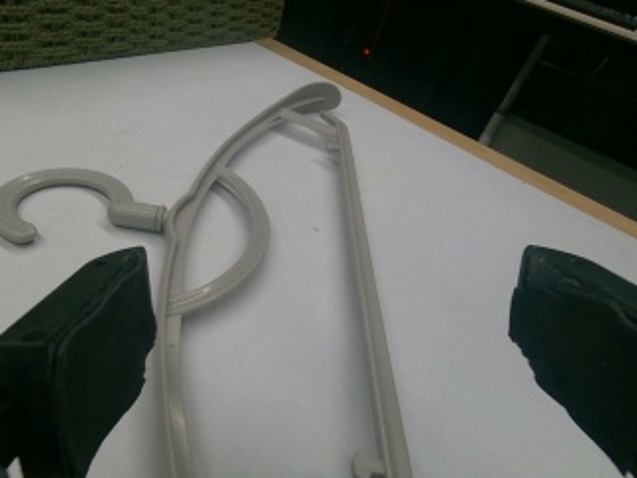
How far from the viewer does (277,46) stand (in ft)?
1.697

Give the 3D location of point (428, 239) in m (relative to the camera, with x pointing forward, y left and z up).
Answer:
(0.291, -0.073, -0.001)

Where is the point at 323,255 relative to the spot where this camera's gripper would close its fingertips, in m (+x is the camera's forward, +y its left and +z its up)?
(0.132, 0.000, -0.003)

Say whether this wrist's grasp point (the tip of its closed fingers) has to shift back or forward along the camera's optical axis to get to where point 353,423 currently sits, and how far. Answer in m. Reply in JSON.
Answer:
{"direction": "forward", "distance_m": 0.060}

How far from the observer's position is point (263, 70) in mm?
442

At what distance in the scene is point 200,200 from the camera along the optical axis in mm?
244

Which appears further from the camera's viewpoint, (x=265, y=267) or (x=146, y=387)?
(x=265, y=267)

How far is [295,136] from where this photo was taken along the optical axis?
0.350m

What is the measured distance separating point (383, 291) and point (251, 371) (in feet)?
0.297

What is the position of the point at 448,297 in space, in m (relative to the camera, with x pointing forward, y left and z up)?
(0.250, -0.073, -0.033)

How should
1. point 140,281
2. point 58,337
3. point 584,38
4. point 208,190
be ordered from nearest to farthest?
point 58,337
point 140,281
point 208,190
point 584,38

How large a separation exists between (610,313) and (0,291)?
20.0cm

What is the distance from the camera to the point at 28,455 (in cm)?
5.9

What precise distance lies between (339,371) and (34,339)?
14.7 cm

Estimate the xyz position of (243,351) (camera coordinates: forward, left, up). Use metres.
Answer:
(0.182, 0.032, -0.048)

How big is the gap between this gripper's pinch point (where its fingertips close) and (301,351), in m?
0.090

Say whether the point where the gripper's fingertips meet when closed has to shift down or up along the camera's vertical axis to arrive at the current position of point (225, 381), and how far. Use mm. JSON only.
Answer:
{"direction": "down", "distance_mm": 50}

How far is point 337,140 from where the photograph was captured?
1.143 ft

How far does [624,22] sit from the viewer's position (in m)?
1.278

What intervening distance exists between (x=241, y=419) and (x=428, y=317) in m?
0.116

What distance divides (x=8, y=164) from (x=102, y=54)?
6.64 inches

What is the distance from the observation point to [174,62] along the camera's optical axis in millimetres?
392

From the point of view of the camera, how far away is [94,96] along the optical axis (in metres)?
0.305

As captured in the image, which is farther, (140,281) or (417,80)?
(417,80)

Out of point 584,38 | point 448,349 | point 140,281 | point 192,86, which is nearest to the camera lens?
point 140,281

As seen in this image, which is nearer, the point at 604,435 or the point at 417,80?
the point at 604,435

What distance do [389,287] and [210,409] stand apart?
12.0 centimetres
